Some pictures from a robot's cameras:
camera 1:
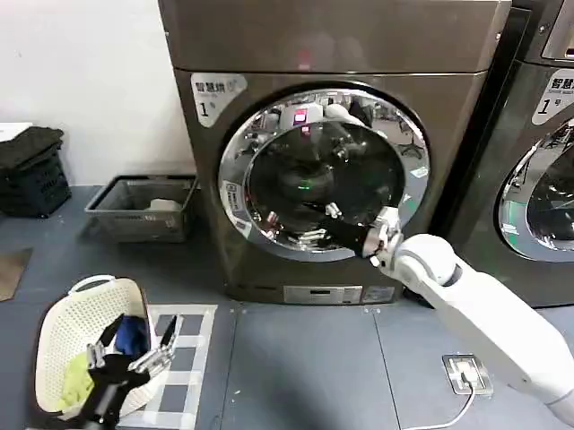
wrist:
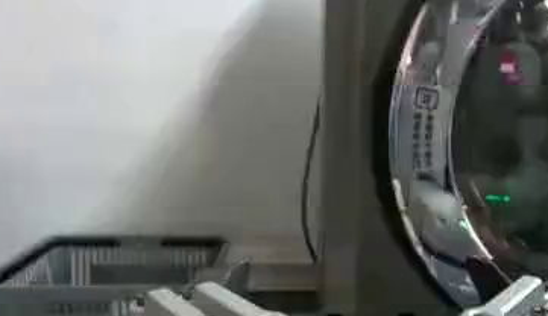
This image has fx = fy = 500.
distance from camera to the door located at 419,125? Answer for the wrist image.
54.2 centimeters
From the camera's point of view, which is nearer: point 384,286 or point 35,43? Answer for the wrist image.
Point 384,286
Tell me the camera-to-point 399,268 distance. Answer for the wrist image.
61.2 centimeters
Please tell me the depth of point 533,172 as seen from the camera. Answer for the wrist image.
59.2 centimeters
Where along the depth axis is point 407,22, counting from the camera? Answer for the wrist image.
53.7 centimeters
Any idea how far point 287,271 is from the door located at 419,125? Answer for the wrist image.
100.3 centimeters
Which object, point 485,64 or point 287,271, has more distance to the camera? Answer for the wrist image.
Point 287,271
